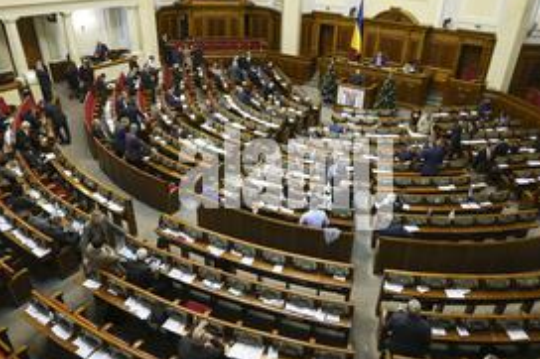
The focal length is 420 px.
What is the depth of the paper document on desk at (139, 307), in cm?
512.9
